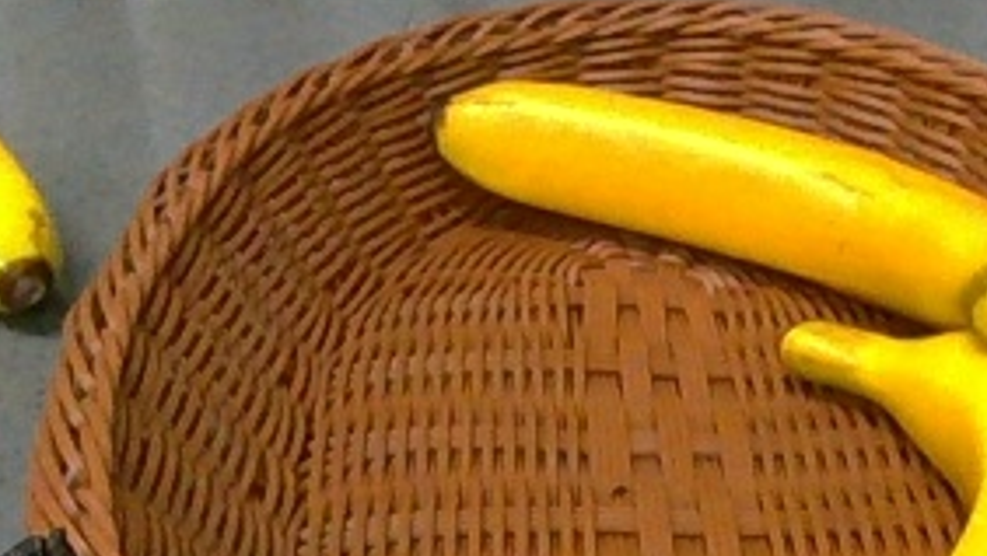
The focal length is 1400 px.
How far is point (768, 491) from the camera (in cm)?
32.7
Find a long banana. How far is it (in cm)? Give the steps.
Location: (785, 197)
Edge pixels: (730, 254), (770, 123)
Span in pixels = √((770 − 730)² + (254 − 123)²) = 137 px
Actual span ≈ 3.9 cm
Distance = focal length × actual span / span in pixels = 1400 × 3.9 / 137 = 39.9 cm
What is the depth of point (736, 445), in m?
0.341
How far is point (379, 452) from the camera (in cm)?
34.1
